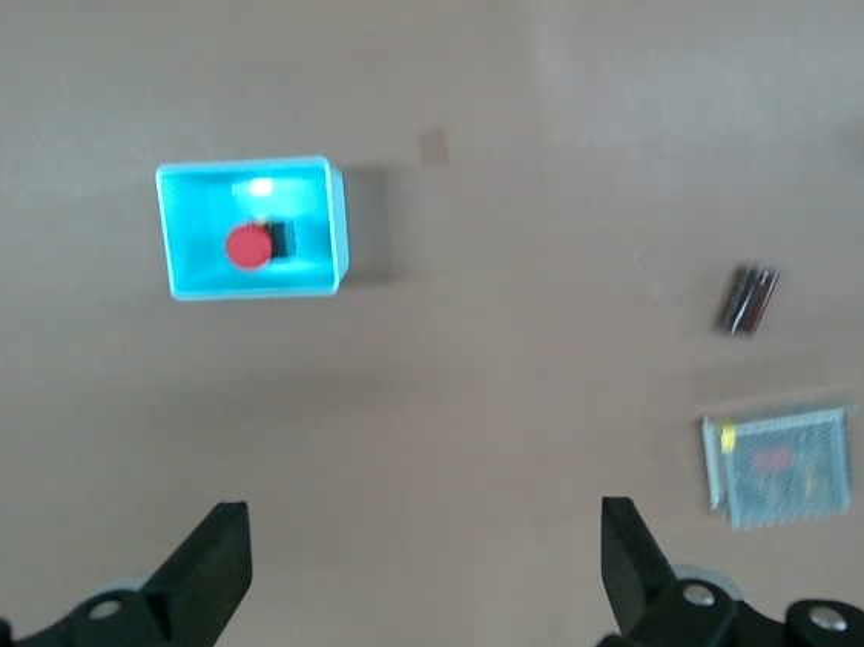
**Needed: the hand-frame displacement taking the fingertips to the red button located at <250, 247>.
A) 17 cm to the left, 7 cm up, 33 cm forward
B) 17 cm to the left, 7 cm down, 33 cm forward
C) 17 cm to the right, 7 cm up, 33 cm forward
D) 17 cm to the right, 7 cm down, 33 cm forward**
A

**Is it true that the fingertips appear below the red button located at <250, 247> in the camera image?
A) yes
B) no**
A

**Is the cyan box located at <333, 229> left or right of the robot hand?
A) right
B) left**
B

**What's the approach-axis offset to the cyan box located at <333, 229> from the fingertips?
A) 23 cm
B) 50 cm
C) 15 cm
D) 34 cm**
D

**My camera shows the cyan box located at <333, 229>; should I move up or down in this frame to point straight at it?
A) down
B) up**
B

